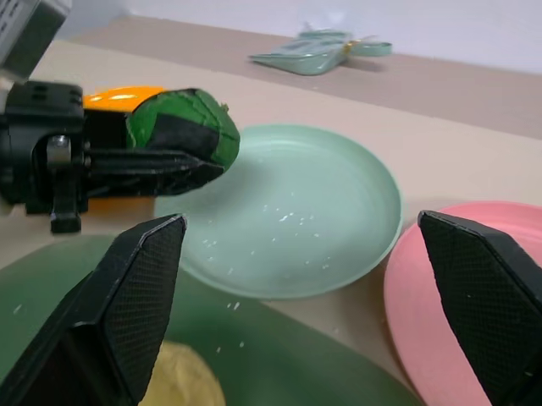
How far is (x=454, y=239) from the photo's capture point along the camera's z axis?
82 millimetres

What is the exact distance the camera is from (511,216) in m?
0.254

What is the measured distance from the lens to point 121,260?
2.67 inches

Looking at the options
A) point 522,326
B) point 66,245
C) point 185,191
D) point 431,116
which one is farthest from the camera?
point 431,116

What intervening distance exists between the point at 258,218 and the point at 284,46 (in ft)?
1.189

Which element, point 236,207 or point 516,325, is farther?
point 236,207

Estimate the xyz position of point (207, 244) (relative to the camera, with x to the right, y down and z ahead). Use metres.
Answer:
(-0.046, 0.031, 0.252)

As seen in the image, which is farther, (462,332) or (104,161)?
(104,161)

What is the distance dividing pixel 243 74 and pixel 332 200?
301 millimetres

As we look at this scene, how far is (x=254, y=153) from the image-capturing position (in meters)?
0.330

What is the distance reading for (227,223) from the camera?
0.878 feet

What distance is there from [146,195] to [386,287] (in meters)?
0.155

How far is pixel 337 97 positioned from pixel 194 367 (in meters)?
0.384

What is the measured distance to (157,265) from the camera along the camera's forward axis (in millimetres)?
79

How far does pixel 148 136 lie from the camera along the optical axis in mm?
183

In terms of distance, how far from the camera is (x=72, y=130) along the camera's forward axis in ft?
0.503

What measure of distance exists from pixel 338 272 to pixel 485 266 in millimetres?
153

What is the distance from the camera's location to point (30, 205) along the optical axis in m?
0.160

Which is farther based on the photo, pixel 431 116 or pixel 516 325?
pixel 431 116

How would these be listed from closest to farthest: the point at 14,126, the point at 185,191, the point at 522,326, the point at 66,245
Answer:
the point at 522,326 → the point at 14,126 → the point at 185,191 → the point at 66,245

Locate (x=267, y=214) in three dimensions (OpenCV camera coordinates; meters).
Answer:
(-0.001, 0.010, 0.276)

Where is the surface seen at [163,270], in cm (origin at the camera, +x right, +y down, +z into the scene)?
(-2.6, 1.7, 8.3)

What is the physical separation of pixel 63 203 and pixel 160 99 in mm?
76
